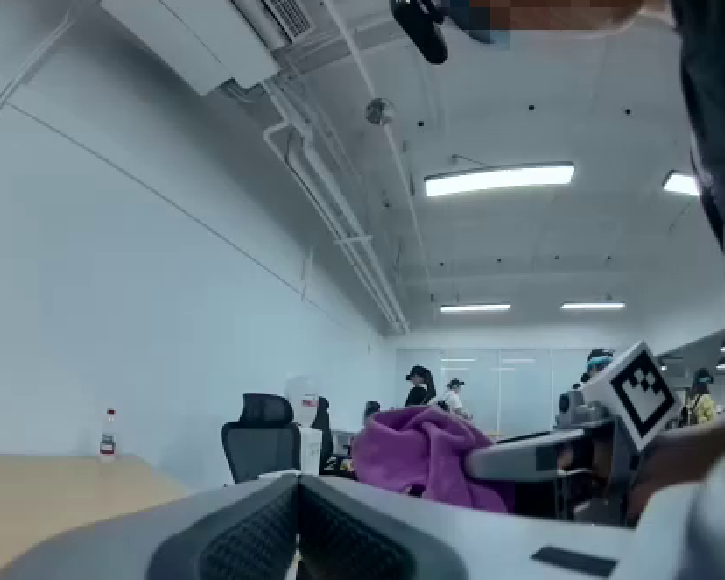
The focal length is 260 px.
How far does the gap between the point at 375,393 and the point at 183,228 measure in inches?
182.50

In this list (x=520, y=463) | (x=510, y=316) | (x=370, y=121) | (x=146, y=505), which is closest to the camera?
(x=520, y=463)

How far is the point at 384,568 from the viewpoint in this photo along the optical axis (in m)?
0.05

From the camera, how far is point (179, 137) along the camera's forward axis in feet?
4.46

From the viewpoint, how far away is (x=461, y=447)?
206 mm

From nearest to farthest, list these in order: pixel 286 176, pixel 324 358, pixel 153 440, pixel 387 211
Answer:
pixel 153 440 → pixel 286 176 → pixel 324 358 → pixel 387 211

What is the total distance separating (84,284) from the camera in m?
0.76

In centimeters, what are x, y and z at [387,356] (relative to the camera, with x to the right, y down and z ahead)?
(58.1, 142.1, 572.1)

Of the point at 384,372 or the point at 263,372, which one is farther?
the point at 384,372

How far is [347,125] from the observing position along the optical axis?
2.60m

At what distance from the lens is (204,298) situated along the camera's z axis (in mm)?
1442

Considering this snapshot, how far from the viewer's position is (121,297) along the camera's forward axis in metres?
0.93

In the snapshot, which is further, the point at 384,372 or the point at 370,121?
the point at 384,372

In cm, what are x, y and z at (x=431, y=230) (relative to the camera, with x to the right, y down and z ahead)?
(105.2, -90.6, 416.7)

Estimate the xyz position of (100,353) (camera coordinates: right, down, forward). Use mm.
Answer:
(-1137, 232, 777)

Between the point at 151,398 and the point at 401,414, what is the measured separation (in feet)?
4.50

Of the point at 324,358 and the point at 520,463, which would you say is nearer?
the point at 520,463

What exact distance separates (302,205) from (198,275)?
5.474 ft

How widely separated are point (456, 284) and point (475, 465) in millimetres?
5449

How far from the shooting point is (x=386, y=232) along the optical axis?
163.21 inches

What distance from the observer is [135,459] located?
2.414 feet

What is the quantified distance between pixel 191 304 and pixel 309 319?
4.823ft

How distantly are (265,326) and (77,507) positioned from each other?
175.5 centimetres
